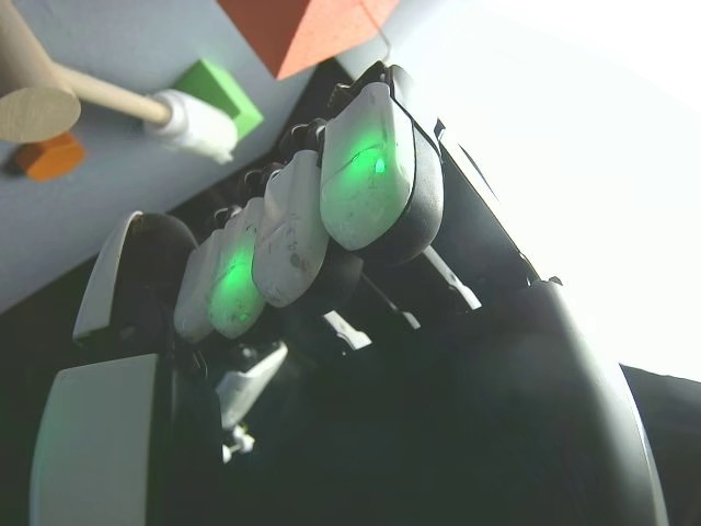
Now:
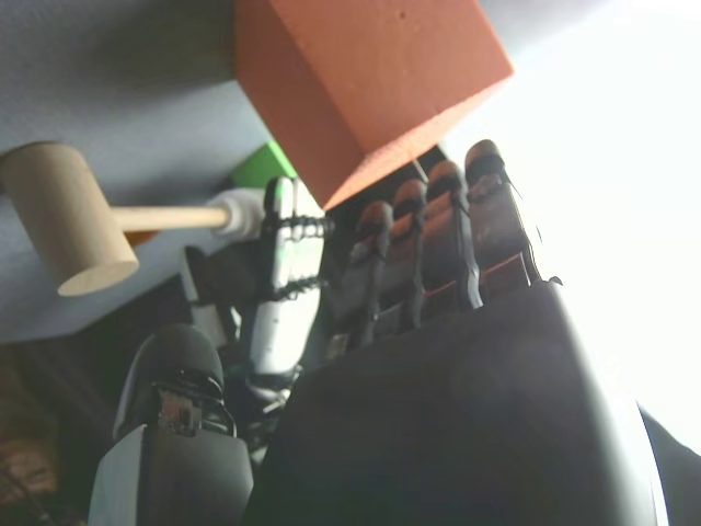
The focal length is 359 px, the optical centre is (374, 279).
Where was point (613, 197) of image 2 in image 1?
[534, 137]
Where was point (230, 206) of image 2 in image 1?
[171, 102]
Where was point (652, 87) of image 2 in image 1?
[556, 31]
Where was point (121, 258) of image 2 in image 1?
[60, 86]
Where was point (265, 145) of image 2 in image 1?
[199, 62]
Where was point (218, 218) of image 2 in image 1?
[158, 111]
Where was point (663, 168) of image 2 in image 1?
[573, 106]
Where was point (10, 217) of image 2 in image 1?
out of view
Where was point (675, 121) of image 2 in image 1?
[578, 61]
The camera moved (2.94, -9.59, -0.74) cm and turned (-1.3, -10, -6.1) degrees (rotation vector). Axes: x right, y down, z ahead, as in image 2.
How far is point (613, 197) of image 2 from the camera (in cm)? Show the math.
Match in image 1: (534, 137)
Lens distortion: small
With the camera's turn undone = (534, 137) rotated by (1.3, 10, 6.1) degrees = (635, 135)
Disparity in y = 135 - 197 = -62 px
Pixels from centre = 135 - 279 = -144 px
Depth = (focal length * move down - pixels from centre * move ahead) / disparity = (359 * (-9.59) - (-144) * (-0.74)) / (-62) = (-3442.81 - 106.56) / (-62) = -3549.37 / (-62) = 57.2 cm
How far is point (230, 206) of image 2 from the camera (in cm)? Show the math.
Match in image 1: (171, 102)
Lens distortion: small
With the camera's turn undone = (171, 102) rotated by (1.3, 10, 6.1) degrees = (264, 89)
Disparity in y = 89 - 206 = -117 px
Pixels from centre = 89 - 279 = -190 px
Depth = (focal length * move down - pixels from centre * move ahead) / disparity = (359 * (-9.59) - (-190) * (-0.74)) / (-117) = (-3442.81 - 140.6) / (-117) = -3583.41 / (-117) = 30.6 cm
